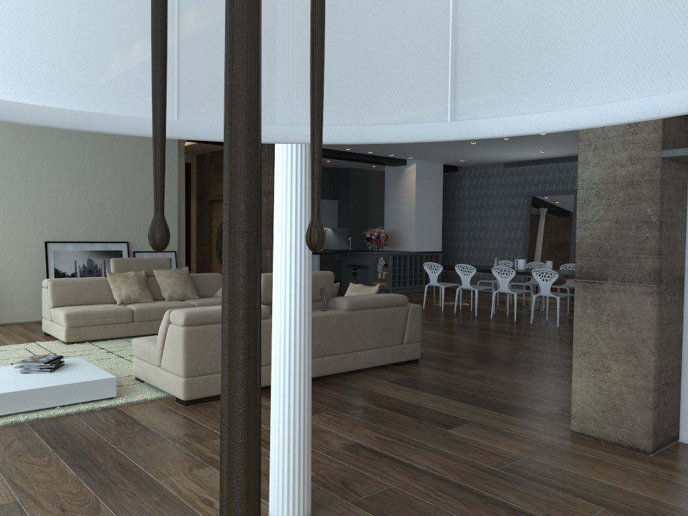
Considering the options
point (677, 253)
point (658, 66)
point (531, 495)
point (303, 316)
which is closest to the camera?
point (658, 66)

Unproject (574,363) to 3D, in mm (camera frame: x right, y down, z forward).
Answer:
(1491, 684, 3849)

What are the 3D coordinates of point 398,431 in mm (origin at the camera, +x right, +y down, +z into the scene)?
(356, 1129, 3874)

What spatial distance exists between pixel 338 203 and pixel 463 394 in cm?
1091

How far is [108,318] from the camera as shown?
6.88 meters

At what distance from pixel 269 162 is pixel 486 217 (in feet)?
19.0

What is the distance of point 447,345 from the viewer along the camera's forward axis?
7.01 meters

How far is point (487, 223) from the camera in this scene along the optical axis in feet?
46.2

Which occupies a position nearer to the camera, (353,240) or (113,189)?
(113,189)

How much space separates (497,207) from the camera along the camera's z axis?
1386 cm

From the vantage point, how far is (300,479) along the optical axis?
2.63 metres

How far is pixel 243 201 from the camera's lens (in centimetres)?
25

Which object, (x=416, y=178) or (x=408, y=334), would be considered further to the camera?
(x=416, y=178)

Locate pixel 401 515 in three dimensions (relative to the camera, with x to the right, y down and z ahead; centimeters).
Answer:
(26, 117, 271)

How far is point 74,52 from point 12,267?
8793 mm

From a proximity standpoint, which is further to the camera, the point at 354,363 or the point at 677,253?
the point at 354,363

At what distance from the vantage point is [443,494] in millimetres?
2939

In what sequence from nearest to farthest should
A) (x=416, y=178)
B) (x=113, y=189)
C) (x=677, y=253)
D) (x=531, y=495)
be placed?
(x=531, y=495)
(x=677, y=253)
(x=113, y=189)
(x=416, y=178)

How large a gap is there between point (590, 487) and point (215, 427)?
7.45 ft

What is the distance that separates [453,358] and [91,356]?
370 centimetres

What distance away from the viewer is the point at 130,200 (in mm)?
9204

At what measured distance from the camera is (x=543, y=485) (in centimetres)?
306

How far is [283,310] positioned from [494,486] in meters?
1.46
